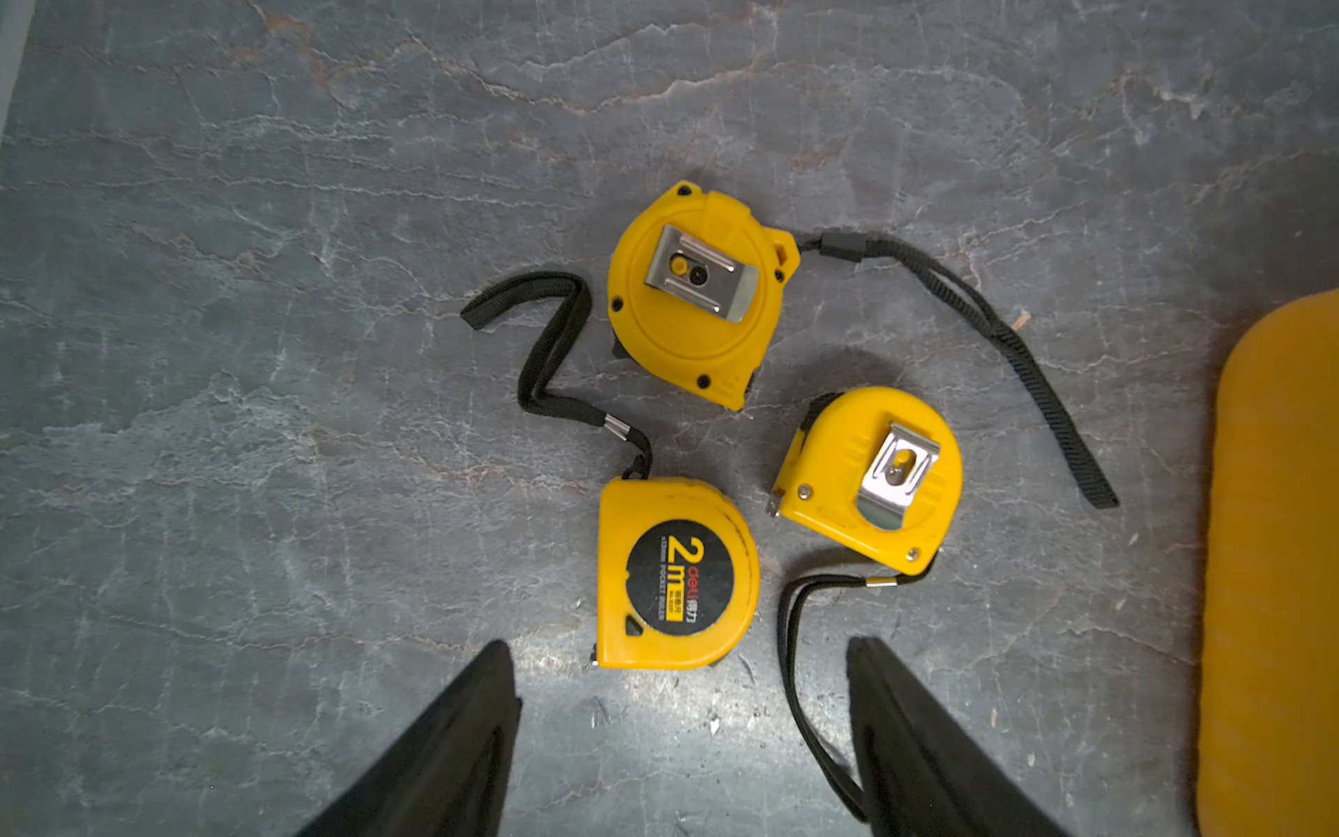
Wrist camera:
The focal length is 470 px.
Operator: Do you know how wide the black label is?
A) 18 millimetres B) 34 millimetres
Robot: B)
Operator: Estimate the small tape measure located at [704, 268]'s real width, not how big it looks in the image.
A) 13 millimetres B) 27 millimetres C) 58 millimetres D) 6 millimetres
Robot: C)
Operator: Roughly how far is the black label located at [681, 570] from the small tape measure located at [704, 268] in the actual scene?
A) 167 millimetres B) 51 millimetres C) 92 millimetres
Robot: C)
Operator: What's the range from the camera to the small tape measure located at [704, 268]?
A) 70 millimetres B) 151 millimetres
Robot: B)
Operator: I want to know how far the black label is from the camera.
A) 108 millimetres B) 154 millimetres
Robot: B)
